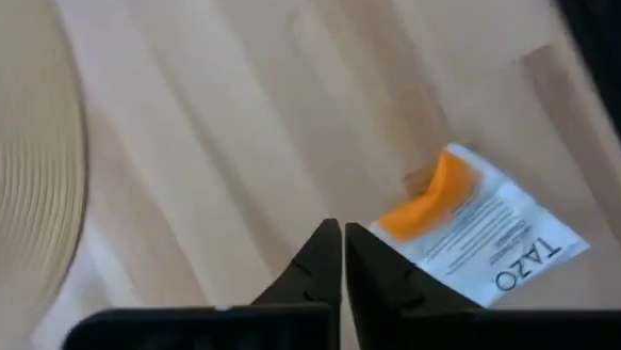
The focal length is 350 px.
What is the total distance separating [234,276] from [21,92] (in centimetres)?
17.6

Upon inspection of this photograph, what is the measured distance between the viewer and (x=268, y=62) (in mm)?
193

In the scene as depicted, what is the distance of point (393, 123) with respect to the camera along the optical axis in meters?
0.187

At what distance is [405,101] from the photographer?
18.5 centimetres

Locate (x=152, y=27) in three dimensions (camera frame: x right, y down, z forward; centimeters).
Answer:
(-9.1, -8.6, 20.0)

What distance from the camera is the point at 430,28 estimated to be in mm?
178

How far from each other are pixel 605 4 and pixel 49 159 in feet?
1.059

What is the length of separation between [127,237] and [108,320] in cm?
21.0

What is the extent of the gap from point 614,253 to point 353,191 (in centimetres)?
14.1

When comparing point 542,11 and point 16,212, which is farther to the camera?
point 16,212

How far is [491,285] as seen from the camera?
0.608ft

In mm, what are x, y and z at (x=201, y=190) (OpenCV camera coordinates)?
(-66, 9, 209)

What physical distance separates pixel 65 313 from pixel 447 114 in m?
0.278

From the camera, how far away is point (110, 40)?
0.671 ft

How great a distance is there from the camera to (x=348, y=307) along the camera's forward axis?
0.206 m

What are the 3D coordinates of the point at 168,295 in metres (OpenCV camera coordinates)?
(-0.091, 0.077, 0.222)

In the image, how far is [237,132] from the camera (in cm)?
20.1

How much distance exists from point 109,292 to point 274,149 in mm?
149

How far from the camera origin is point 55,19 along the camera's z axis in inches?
8.12
